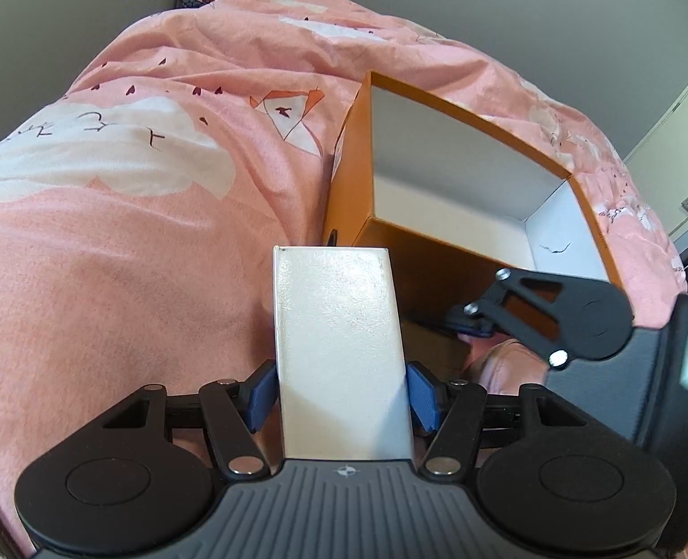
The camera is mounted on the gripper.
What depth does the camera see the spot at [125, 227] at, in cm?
12.9 centimeters.

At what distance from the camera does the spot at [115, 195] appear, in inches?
5.6 inches.

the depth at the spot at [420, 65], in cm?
45.7 centimeters.

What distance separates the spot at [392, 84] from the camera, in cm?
29.6 centimeters.

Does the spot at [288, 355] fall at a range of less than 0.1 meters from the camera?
No.

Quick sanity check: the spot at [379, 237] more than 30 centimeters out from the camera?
No.

